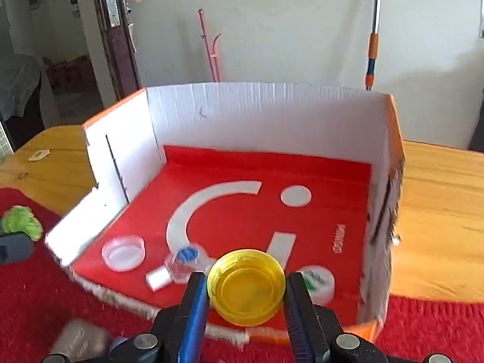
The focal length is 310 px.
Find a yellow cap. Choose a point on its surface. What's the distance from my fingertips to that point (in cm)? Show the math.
Where the fingertips would meet: at (246, 288), depth ≈ 12.9 cm
Yellow cap: at (247, 287), depth ≈ 12.1 cm
Ahead = object depth - fingertip depth = 12.1 - 12.9 = -0.8 cm
Right of the fingertips ≈ 0.0 cm
Down from the fingertips ≈ -0.2 cm
Straight-line distance = √(ahead² + right² + down²) = √((-0.8)² + 0.0² + (-0.2)²) = 0.8 cm
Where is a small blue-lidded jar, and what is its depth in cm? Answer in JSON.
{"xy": [187, 257], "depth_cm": 24.8}
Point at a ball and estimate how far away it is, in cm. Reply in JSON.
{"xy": [18, 220], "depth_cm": 15.8}
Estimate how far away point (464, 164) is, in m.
0.35
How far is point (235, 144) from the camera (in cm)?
35.8
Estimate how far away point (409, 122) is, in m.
1.20
